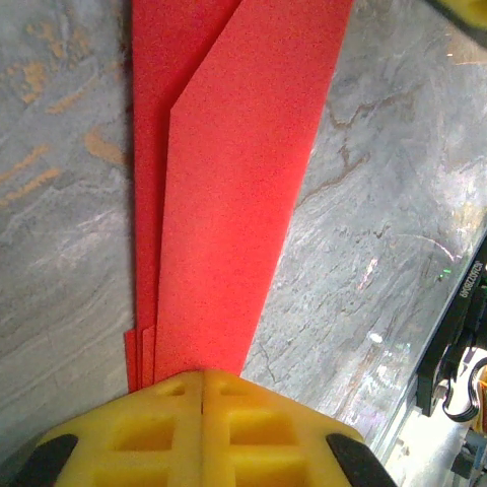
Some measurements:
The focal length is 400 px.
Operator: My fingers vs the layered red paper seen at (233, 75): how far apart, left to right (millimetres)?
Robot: The lateral move that lines the hand up with the layered red paper is 6 mm to the right.
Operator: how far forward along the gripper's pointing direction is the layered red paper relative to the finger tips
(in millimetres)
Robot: In the pointing direction, the distance still to close between the jaws and the layered red paper is 13 mm.
